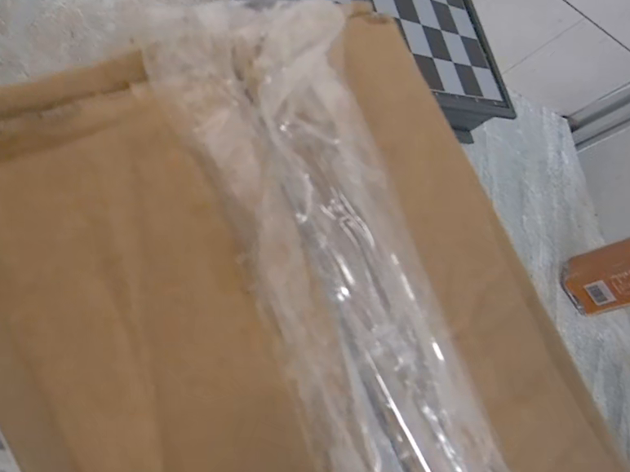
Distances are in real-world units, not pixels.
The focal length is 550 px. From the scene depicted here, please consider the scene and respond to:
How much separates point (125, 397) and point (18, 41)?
0.827ft

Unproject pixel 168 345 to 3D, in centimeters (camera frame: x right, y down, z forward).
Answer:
(-2.3, 1.6, 8.3)

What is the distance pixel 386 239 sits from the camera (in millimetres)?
127

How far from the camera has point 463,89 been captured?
1.662 ft

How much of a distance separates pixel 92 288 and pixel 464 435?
80 millimetres

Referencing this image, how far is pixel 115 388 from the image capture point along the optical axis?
0.07 meters

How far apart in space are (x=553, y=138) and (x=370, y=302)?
2.146 ft

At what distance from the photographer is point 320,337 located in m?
0.10

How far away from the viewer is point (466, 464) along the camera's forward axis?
0.385ft

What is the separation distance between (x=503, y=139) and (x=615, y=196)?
219 millimetres

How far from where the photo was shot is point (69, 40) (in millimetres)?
287

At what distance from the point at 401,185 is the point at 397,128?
0.01 metres

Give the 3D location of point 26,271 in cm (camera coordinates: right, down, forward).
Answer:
(-4.2, 0.4, 7.3)

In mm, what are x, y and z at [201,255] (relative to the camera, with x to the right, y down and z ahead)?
(-19, 3, 93)

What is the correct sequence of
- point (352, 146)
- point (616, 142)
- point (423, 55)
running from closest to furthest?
point (352, 146) < point (423, 55) < point (616, 142)

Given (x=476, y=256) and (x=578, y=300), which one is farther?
(x=578, y=300)

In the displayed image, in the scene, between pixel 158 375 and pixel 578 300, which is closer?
pixel 158 375

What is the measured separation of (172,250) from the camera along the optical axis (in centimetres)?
9.0

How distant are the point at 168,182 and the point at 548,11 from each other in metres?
0.62

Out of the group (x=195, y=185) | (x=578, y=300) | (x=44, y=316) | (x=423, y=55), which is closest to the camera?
(x=44, y=316)

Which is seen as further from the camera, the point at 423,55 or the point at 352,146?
the point at 423,55

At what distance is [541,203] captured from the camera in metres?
0.64

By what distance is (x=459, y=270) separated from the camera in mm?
143
